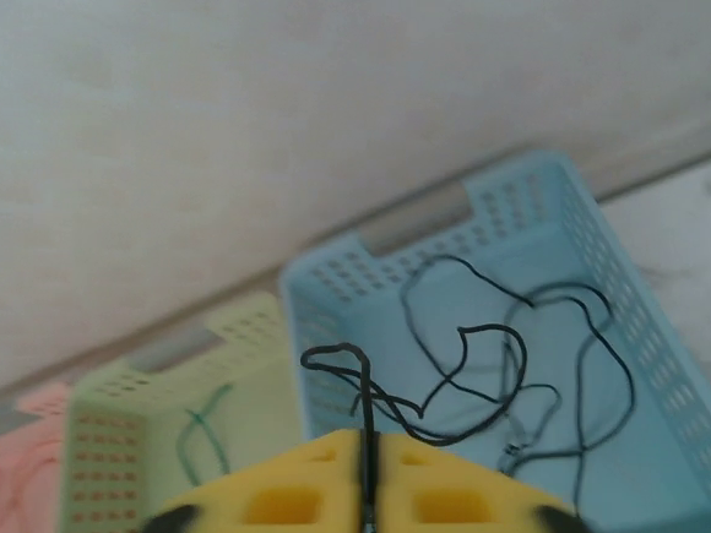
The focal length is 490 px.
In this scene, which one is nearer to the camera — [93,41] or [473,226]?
[93,41]

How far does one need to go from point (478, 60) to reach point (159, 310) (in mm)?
332

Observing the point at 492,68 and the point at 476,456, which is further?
the point at 476,456

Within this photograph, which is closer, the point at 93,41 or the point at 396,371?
the point at 93,41

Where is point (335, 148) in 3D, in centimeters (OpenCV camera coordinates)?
(-1.3, -7.4, 30.5)

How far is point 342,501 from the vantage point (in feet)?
0.214

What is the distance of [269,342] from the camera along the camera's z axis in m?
0.394

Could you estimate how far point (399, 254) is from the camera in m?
0.355

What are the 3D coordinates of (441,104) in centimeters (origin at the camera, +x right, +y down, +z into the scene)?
(5.2, -9.8, 29.2)

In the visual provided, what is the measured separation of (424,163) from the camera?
1.099ft

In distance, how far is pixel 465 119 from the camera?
12.08 inches

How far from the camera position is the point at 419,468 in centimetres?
7.4

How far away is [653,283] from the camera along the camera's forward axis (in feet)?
1.052

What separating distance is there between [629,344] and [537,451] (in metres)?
0.089

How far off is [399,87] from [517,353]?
0.195 m

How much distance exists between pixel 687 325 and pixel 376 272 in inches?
8.23

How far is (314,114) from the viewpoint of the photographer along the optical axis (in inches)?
10.96
